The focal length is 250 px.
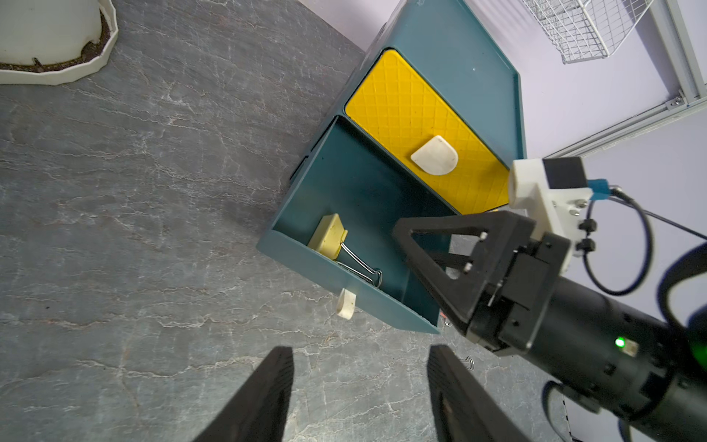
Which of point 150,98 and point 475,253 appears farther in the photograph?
point 150,98

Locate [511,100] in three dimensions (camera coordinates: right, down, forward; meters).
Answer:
(0.185, -0.131, 0.295)

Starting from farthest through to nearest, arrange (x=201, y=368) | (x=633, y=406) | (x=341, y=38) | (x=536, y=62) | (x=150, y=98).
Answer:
(x=536, y=62)
(x=341, y=38)
(x=150, y=98)
(x=201, y=368)
(x=633, y=406)

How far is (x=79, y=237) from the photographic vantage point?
220 millimetres

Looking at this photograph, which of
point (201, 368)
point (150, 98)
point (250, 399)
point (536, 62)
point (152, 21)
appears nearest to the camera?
point (250, 399)

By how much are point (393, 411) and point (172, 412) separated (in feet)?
0.842

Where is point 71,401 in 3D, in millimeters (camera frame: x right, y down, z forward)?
(-221, 133, 192)

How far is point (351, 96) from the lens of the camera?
0.700 ft

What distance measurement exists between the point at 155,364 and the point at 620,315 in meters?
0.342

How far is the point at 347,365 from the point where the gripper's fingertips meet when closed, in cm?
25.7

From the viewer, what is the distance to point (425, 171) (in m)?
0.239

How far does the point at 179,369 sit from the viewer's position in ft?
0.758

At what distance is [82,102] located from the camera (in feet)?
0.815

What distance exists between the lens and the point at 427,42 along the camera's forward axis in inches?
8.21

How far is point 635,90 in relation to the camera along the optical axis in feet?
1.984

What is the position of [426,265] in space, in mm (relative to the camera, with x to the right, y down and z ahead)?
(47, 29, 164)

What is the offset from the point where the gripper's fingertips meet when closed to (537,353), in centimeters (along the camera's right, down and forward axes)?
(10.4, 2.2, 4.6)

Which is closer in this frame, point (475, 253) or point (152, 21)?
point (475, 253)

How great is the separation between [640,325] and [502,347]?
6.6 cm

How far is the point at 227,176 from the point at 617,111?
950mm

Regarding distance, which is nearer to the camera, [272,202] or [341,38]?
[272,202]

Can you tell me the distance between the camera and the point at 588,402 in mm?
138

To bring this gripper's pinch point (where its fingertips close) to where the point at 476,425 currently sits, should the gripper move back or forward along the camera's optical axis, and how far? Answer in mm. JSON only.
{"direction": "back", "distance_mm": 36}

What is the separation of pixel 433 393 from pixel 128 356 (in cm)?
26.6

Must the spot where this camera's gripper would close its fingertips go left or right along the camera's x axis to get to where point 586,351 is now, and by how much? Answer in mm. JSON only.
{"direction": "right", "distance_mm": 120}

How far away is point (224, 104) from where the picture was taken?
330 mm

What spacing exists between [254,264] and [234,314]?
0.054 m
